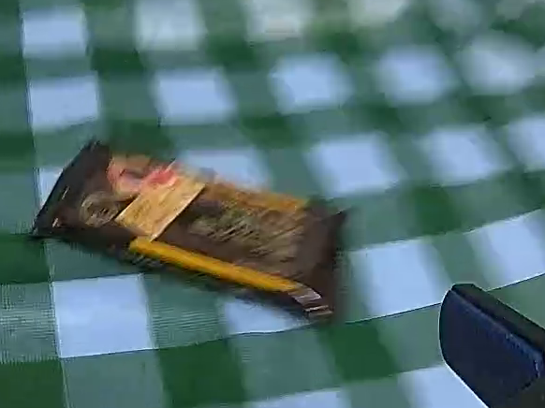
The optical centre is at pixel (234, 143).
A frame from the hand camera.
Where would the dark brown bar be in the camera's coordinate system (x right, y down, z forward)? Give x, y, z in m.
(-0.006, 0.037, 0.250)
